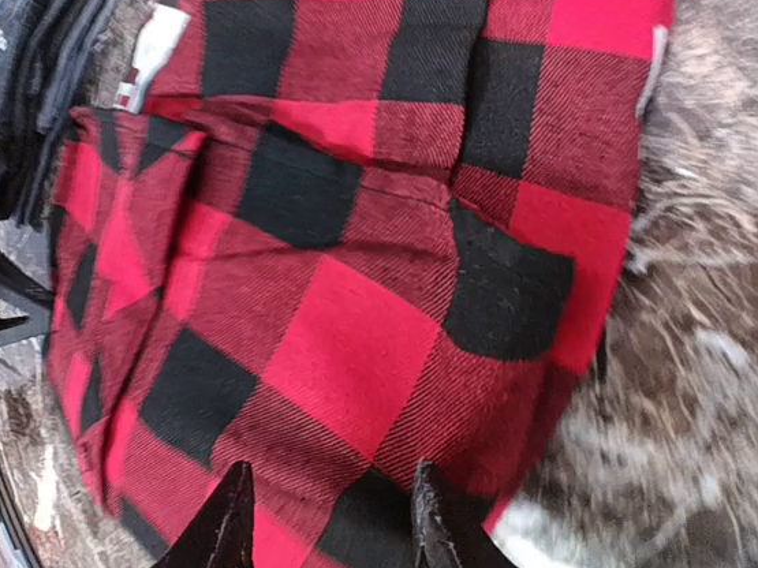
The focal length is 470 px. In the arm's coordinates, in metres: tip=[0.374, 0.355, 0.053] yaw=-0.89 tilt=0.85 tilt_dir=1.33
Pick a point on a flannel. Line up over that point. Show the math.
Flannel: at (339, 262)
Where the gripper would land: (362, 468)
Error right in the image ≈ -0.010 m
Error up in the image ≈ 0.052 m
Image right, in the arm's axes = (cos(yaw), sin(yaw)) = (cos(-0.89), sin(-0.89)) = (0.629, -0.777)
Image up, in the arm's axes = (-sin(yaw), cos(yaw)) = (0.777, 0.629)
Move = error right × image right + error up × image up = -0.010 × (0.629, -0.777) + 0.052 × (0.777, 0.629) = (0.034, 0.040) m
Goal = tip + move = (0.374, 0.355) + (0.034, 0.040) = (0.408, 0.395) m
Distance to move = √(0.034² + 0.040²) = 0.052 m
Lined up already (within 0.02 m)? 0.052 ≥ 0.02, so no
